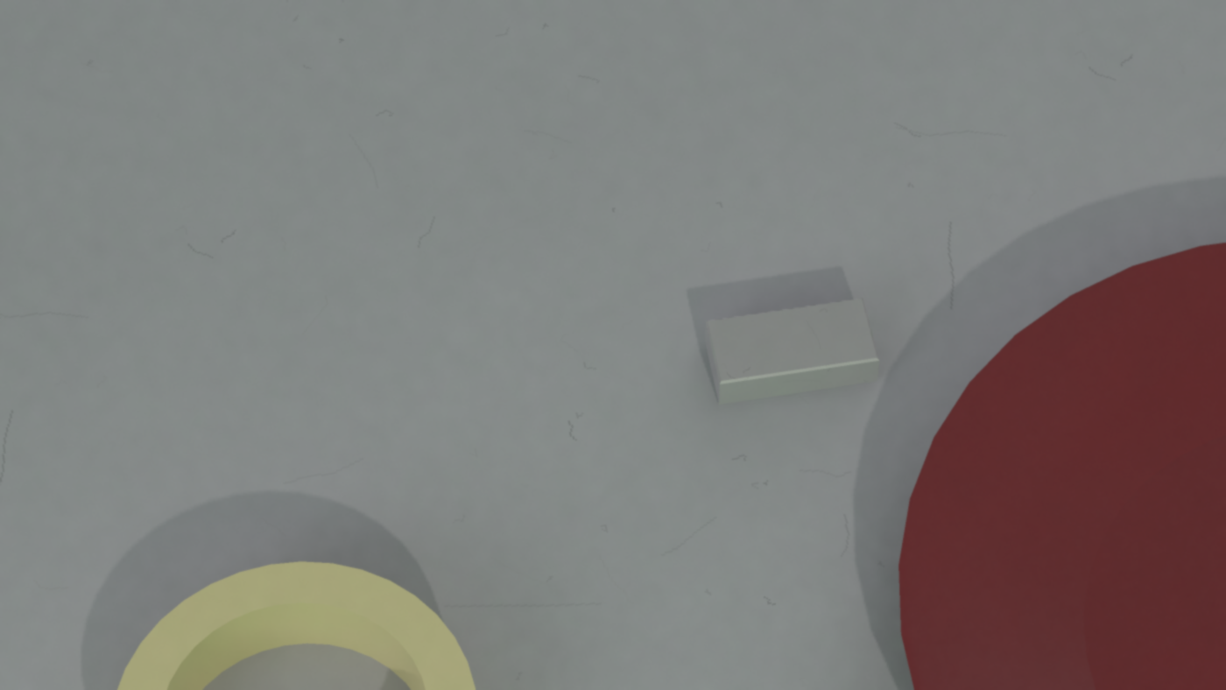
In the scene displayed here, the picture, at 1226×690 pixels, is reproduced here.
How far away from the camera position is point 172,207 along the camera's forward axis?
102.0cm

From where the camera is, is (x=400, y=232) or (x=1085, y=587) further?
(x=400, y=232)

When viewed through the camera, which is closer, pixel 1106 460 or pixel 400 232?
pixel 1106 460

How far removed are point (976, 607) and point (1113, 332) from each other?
10.5 centimetres

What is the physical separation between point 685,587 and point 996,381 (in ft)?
0.369

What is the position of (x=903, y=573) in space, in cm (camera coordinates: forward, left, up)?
(91.2, -8.4, -6.6)

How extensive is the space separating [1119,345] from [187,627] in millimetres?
293

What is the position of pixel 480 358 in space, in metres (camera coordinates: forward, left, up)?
(0.985, 0.041, -0.004)

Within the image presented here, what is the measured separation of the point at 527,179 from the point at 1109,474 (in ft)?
0.698

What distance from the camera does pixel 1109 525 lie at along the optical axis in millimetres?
943

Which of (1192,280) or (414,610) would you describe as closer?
(414,610)

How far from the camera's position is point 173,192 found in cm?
102.3

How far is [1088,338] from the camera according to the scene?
962 millimetres

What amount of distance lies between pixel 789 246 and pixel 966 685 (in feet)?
0.572

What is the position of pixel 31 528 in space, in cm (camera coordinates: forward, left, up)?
(95.3, 17.5, -5.5)

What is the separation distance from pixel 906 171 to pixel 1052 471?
128 mm

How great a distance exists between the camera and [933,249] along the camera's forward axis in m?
1.006

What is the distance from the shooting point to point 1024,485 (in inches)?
37.05

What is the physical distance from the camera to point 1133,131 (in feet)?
3.386

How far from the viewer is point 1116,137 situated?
1031 mm

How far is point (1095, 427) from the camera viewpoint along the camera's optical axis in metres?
0.955
